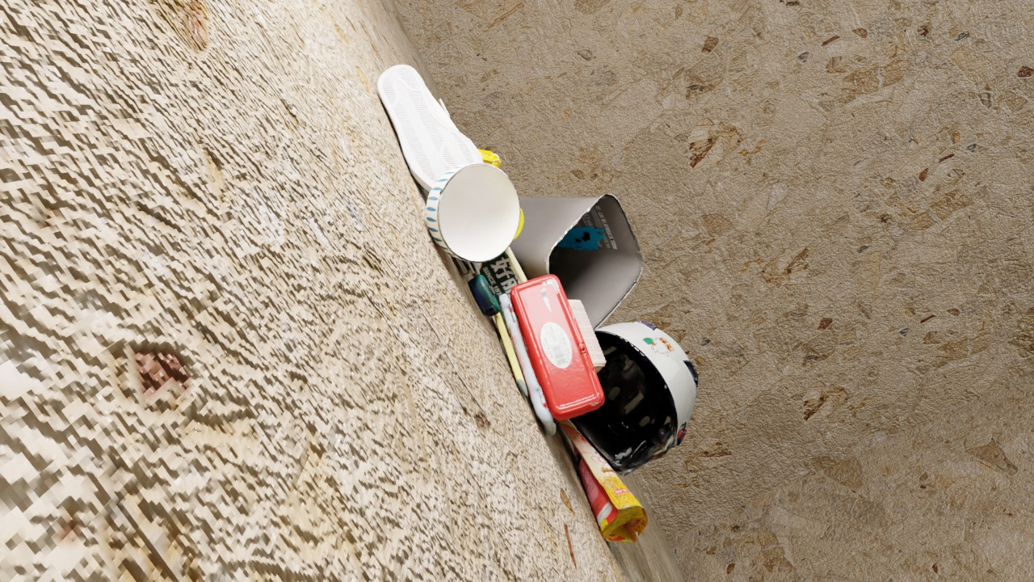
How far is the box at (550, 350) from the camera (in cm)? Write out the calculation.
Endpoints: (526, 280), (575, 417)
Physical size ≈ 20.0 cm
Size in pixels = √((575 - 526)² + (417 - 280)²) = 145 px
Focal length ≈ 740 px
Distance = focal length × physical size / size in pixels = 740 × 20.0 / 145 = 102.1 cm
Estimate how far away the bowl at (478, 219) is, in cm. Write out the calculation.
Endpoints: (474, 163), (474, 262)
Physical size ≈ 11.8 cm
Size in pixels = 262 - 163 = 99 px
Distance = focal length × physical size / size in pixels = 740 × 11.8 / 99 = 88.2 cm
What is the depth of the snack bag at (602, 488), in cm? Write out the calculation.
Endpoints: (568, 420), (617, 542)
Physical size ≈ 20.7 cm
Size in pixels = √((617 - 568)² + (542 - 420)²) = 131 px
Distance = focal length × physical size / size in pixels = 740 × 20.7 / 131 = 116.9 cm
